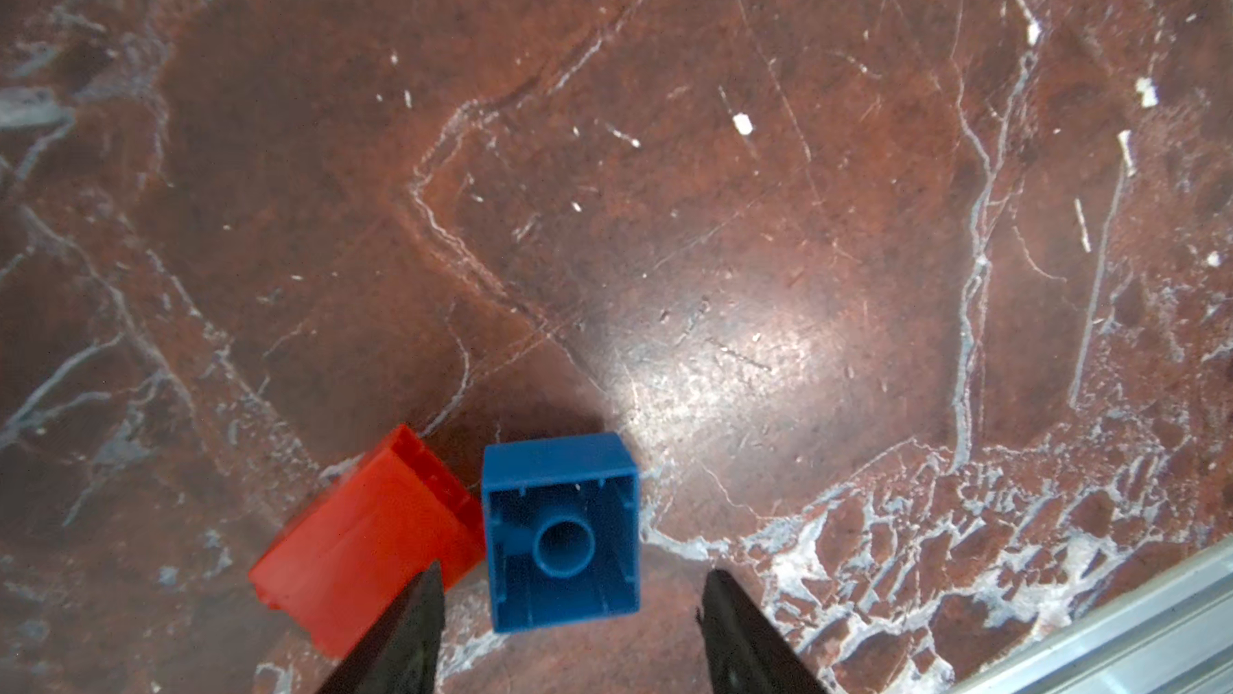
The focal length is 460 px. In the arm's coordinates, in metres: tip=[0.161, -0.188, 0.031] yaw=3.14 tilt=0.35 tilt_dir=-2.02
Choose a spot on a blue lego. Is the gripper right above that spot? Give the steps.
Blue lego: at (558, 485)
Spot straight below the gripper: (563, 579)
Gap right in the picture ~ 0.000 m
Gap up in the picture ~ 0.018 m
Picture right, in the arm's axes = (cos(yaw), sin(yaw)) = (cos(3.14), sin(3.14)) = (-1.000, 0.002)
Picture up, in the arm's axes = (-sin(yaw), cos(yaw)) = (-0.002, -1.000)
Move = gap right * picture right + gap up * picture up = 0.000 * (-1.000, 0.002) + 0.018 * (-0.002, -1.000) = (0.000, -0.018) m
Goal = tip + move = (0.161, -0.188) + (0.000, -0.018) = (0.161, -0.206) m
Length of the move = sqrt(0.000**2 + (-0.018)**2) = 0.018 m
Lined up (within 0.02 m)? 0.018 < 0.02, so yes
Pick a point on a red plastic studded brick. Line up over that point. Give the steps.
Red plastic studded brick: at (398, 517)
Spot straight below the gripper: (563, 579)
Gap right in the picture ~ -0.034 m
Gap up in the picture ~ 0.014 m
Picture right, in the arm's axes = (cos(yaw), sin(yaw)) = (cos(3.14), sin(3.14)) = (-1.000, 0.002)
Picture up, in the arm's axes = (-sin(yaw), cos(yaw)) = (-0.002, -1.000)
Move = gap right * picture right + gap up * picture up = -0.034 * (-1.000, 0.002) + 0.014 * (-0.002, -1.000) = (0.034, -0.014) m
Goal = tip + move = (0.161, -0.188) + (0.034, -0.014) = (0.195, -0.202) m
Length of the move = sqrt(0.034**2 + (-0.014)**2) = 0.037 m
Already lined up (within 0.02 m)? 0.037 >= 0.02, so no
